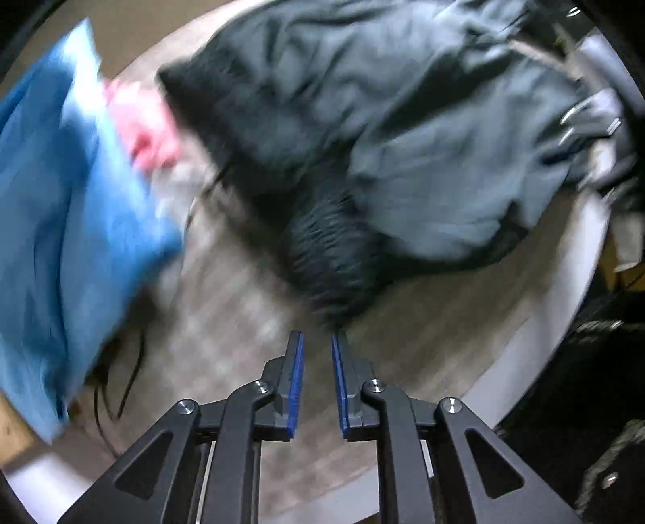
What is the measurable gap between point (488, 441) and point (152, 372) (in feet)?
0.794

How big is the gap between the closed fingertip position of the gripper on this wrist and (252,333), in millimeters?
73

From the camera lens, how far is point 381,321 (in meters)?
0.184

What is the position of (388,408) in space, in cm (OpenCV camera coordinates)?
(2.1, 4.1, 6.4)

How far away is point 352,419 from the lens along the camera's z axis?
2.57 inches

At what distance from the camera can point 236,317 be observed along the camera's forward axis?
0.597 ft

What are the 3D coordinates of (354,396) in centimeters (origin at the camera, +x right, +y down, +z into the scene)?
(1.2, 4.1, 7.4)

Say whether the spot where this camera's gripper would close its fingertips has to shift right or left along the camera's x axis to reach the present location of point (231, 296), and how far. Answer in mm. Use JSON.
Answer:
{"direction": "left", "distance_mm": 67}

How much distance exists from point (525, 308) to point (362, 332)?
0.179 m

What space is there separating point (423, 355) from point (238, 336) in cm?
15.1

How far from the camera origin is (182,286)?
7.08 inches

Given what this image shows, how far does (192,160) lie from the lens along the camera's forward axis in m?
0.171

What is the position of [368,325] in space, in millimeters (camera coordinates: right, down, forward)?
(37, 40, 183)

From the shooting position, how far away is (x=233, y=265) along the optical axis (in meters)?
0.182

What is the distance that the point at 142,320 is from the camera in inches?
6.93

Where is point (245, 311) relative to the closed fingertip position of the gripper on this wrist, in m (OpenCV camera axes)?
(-0.056, -0.005, 0.052)

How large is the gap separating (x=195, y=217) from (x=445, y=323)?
22.3 centimetres

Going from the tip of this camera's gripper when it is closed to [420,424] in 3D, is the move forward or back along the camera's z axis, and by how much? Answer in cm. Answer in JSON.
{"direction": "back", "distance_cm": 6.9}

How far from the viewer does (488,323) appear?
0.609 feet

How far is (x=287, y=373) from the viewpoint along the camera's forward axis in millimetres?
87

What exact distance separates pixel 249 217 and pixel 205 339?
0.339 feet

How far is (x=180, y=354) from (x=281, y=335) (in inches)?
3.60
